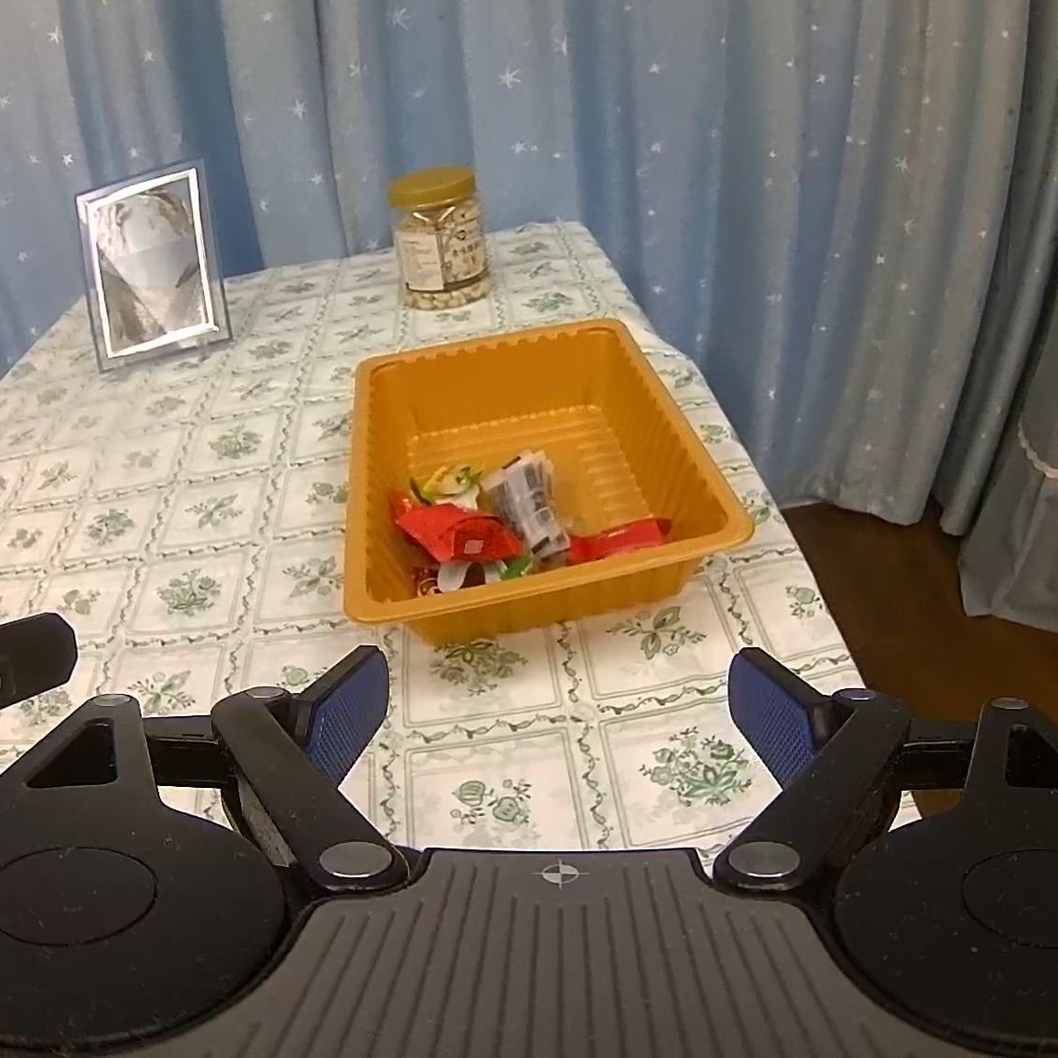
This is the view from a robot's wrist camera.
- how wide would u say the orange tray is
A: 21.2 cm
B: 8.7 cm
C: 13.6 cm
- A: 21.2 cm
- Estimate the distance that separates the gold lid @ (x=439, y=185) and the orange tray @ (x=573, y=391).
A: 11.5 cm
B: 18.3 cm
C: 29.0 cm
D: 46.0 cm
- C: 29.0 cm
- Which is the closer of the two, the orange tray or the gold lid?
A: the orange tray
B: the gold lid
- A: the orange tray
